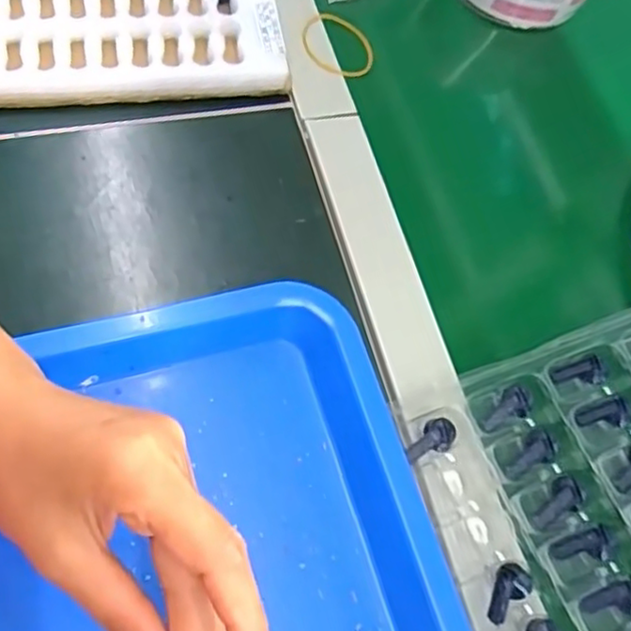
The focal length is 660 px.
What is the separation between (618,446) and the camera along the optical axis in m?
0.385

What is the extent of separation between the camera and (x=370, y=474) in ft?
1.153

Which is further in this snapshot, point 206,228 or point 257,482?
point 206,228

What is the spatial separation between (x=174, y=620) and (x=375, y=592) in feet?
0.436

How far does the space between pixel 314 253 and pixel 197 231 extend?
72 mm

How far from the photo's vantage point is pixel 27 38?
0.385m

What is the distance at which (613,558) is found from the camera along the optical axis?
0.362 metres

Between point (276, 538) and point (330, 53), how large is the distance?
12.66 inches

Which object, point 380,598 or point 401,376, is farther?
point 401,376

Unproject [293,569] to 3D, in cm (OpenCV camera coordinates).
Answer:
(-1.5, 12.0, 33.8)

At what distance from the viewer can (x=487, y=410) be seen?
0.375 meters

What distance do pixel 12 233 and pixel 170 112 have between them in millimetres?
131

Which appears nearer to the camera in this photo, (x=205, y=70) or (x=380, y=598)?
(x=380, y=598)

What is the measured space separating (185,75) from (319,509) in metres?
0.268

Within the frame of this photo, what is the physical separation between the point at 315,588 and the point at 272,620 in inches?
0.99

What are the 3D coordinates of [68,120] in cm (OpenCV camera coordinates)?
(-16.0, -12.5, 39.2)

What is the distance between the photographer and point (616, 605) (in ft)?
1.164

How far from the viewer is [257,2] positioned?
43.1cm

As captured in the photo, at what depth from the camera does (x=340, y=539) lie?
13.61 inches

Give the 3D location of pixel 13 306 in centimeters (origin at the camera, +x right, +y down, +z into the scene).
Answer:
(-16.8, -0.5, 34.3)

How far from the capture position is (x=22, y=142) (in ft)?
1.252
